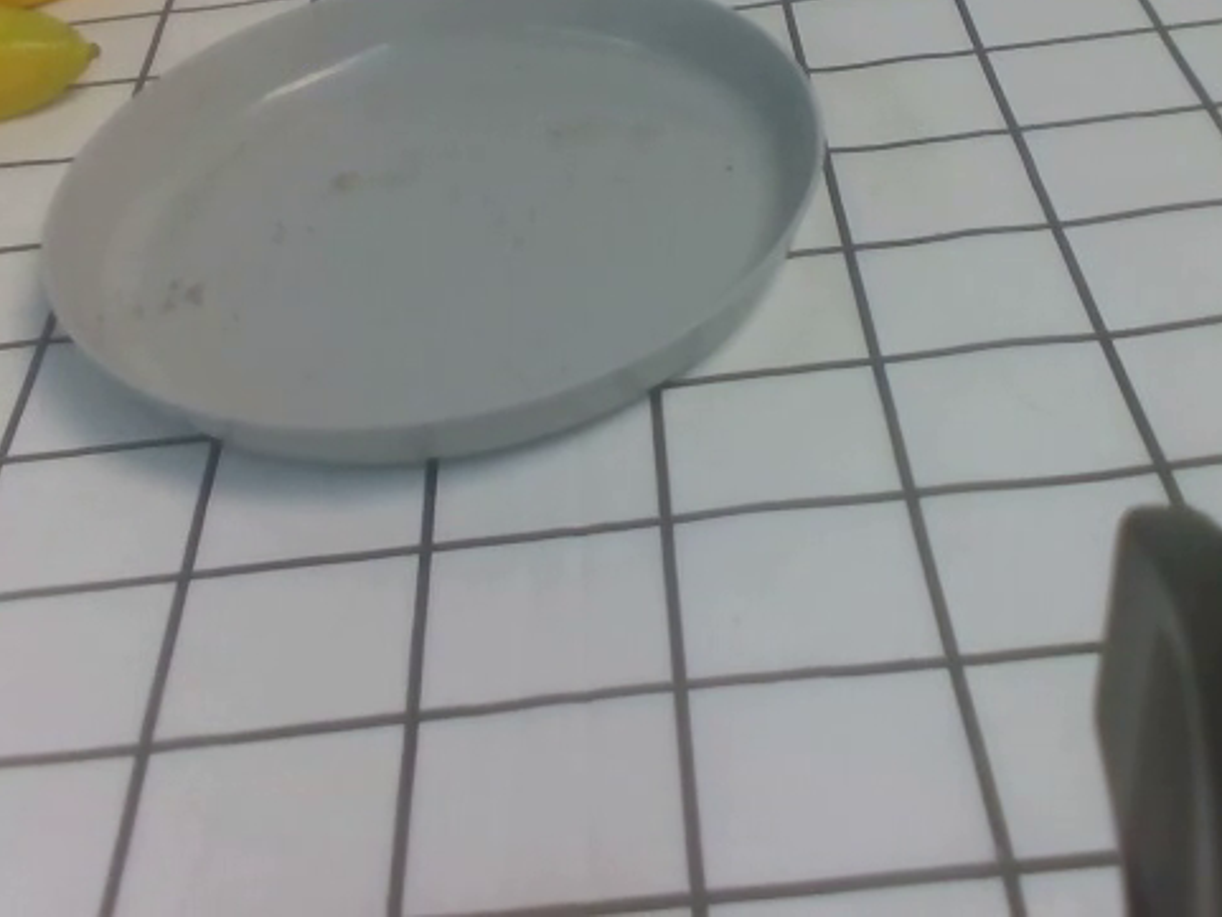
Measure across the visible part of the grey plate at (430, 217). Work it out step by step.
True span ≈ 18.6 cm
Edge pixels: (52, 294), (822, 140)
Span in pixels = sqrt((822 - 52)^2 + (294 - 140)^2) = 785 px
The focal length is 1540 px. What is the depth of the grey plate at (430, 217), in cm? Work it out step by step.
Depth = focal length * true span / span in pixels = 1540 * 18.6 / 785 = 36.5 cm
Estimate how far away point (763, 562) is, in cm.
29.7
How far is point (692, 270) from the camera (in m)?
0.364
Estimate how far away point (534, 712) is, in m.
0.277
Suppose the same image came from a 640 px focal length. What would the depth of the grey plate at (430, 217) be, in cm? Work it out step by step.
Depth = focal length * true span / span in pixels = 640 * 18.6 / 785 = 15.2 cm
